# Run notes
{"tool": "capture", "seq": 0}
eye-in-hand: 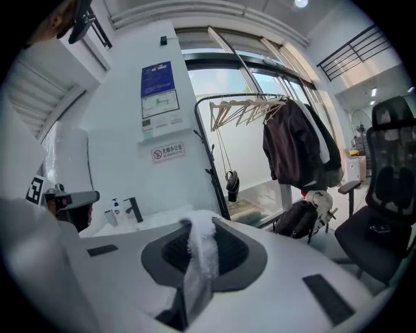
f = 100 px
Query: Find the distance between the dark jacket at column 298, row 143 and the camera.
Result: 52.1cm.
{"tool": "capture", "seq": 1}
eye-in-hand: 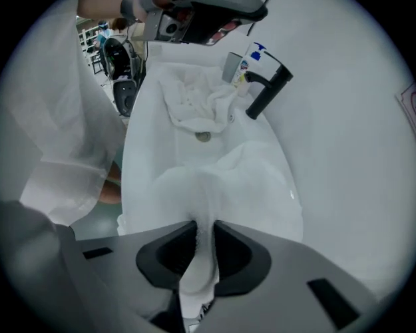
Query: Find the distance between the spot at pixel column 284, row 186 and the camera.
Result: 22.8cm.
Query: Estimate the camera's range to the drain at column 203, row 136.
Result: 36.5cm.
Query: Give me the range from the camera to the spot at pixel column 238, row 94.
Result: 32.7cm.
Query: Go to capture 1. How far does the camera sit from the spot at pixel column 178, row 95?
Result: 28.5cm.
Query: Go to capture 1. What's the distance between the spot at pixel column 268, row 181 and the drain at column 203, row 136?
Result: 26.1cm.
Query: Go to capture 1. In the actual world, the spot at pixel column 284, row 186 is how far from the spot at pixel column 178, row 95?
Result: 41.9cm.
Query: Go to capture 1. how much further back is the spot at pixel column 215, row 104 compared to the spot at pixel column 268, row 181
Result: 8.5cm.
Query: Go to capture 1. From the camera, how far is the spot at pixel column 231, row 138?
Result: 32.6cm.
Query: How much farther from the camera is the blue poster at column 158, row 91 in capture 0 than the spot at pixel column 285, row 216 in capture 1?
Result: 44.2cm.
